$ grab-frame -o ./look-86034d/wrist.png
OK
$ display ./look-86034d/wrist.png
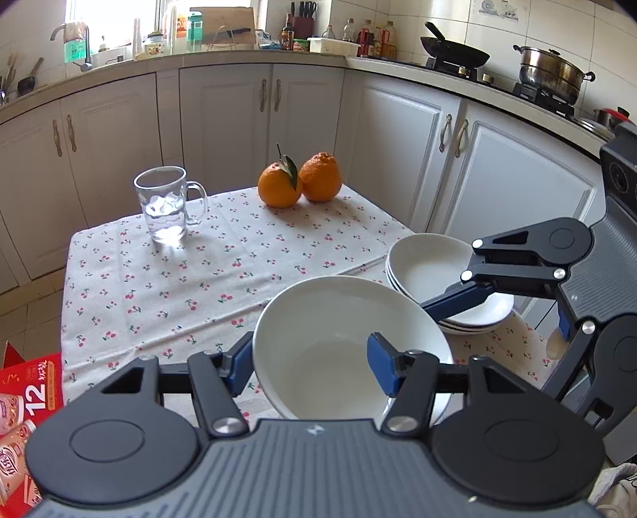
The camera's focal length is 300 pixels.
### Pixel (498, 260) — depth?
~16.4 cm

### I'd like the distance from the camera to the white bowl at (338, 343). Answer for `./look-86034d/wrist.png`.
~18.7 cm

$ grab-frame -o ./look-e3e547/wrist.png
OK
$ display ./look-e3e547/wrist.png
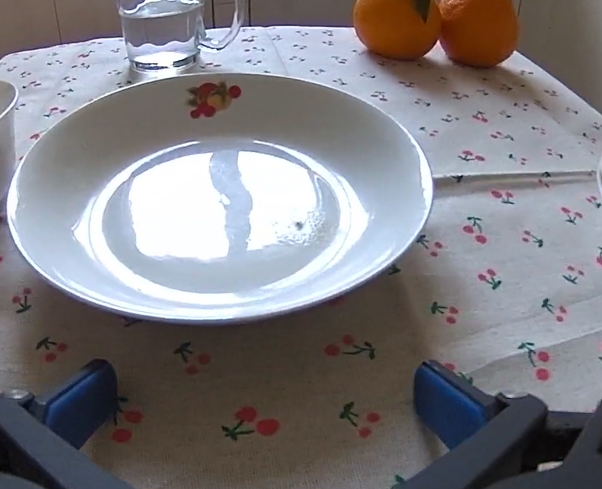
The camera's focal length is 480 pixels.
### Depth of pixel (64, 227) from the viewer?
~18.6 cm

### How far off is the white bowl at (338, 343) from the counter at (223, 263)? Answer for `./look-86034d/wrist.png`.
~25.3 cm

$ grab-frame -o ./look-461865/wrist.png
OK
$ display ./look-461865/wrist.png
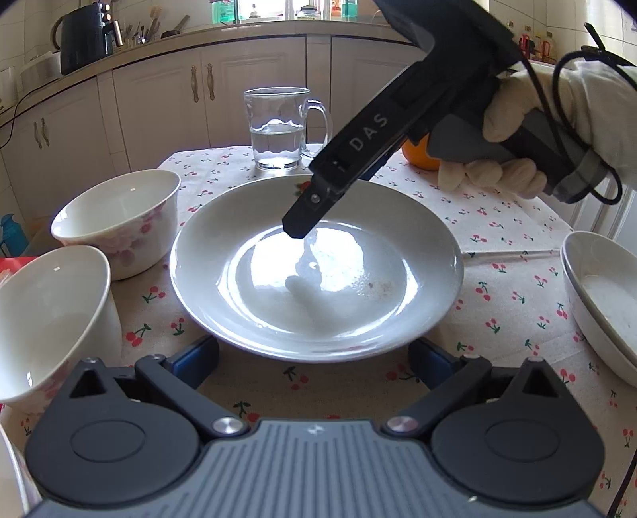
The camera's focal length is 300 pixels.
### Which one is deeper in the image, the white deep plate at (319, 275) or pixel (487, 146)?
The white deep plate at (319, 275)

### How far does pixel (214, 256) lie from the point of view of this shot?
~18.5 cm

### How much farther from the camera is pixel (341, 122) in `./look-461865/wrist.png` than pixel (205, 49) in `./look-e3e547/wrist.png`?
61.8 cm

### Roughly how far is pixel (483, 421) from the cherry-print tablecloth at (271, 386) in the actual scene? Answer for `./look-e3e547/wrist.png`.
~7.6 cm

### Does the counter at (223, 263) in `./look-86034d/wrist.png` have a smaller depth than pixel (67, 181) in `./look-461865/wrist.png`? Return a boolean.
True

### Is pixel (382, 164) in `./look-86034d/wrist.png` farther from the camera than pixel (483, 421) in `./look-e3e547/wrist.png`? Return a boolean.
True

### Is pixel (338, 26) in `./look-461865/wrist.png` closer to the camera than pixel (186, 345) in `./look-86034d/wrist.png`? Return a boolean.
False

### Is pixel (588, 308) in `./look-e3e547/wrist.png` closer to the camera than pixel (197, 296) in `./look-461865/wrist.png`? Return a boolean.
False

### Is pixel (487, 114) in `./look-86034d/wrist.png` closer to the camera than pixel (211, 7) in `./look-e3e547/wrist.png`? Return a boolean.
True

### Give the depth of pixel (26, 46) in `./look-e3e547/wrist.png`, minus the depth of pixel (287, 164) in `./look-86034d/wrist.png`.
47.3 cm

